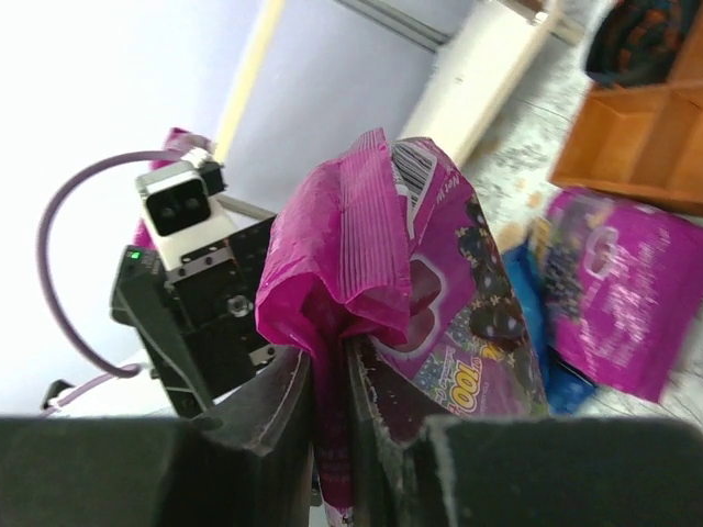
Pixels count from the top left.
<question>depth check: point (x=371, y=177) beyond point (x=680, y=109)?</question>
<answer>No</answer>
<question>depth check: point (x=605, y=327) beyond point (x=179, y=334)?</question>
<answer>Yes</answer>
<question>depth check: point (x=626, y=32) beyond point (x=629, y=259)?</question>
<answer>Yes</answer>
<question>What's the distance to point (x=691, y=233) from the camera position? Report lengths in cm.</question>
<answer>32.7 centimetres</answer>
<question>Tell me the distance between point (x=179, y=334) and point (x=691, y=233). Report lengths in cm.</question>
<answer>34.6 centimetres</answer>
